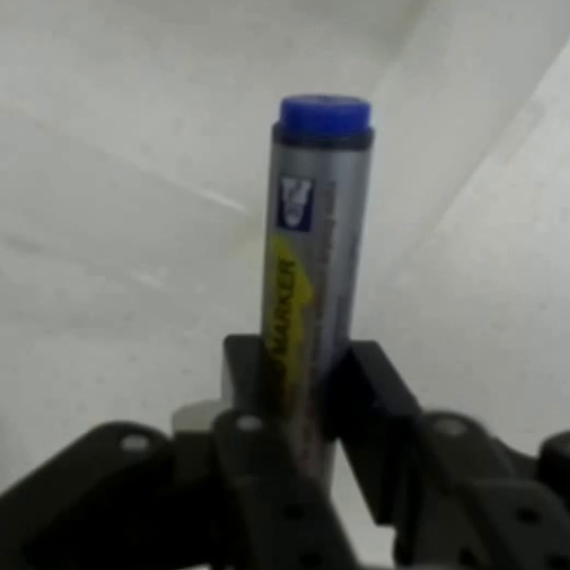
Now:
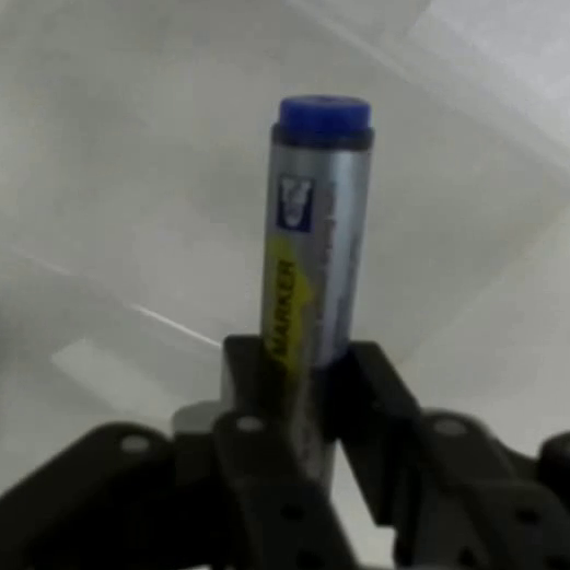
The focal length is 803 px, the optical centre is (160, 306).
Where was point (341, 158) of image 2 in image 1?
moved
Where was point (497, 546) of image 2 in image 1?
on the gripper
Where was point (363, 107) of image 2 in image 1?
moved
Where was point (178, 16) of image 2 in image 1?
out of view
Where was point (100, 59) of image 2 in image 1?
out of view
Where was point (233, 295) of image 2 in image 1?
[148, 116]
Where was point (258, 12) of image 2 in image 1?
out of view
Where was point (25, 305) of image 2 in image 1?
out of view
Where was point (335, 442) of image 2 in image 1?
on the gripper
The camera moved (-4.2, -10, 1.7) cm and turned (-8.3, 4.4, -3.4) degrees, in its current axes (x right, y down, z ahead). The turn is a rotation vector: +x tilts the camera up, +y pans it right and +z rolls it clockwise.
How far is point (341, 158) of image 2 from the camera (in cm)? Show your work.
Same point in image 1: it moved, so can't triangulate
Depth ~ 13.9 cm
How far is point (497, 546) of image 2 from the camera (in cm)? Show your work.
Same point in image 1: it moves with the camera, so can't triangulate
Depth ~ 9.2 cm
